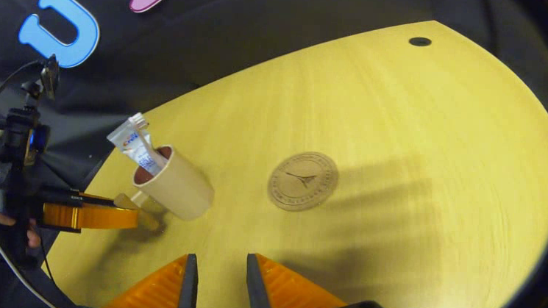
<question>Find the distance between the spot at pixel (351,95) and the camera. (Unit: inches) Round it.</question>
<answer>14</answer>
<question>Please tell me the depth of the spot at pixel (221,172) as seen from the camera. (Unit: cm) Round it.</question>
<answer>36</answer>
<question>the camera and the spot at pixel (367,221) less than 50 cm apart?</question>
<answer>Yes.</answer>
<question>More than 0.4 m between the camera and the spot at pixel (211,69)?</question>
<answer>Yes.</answer>
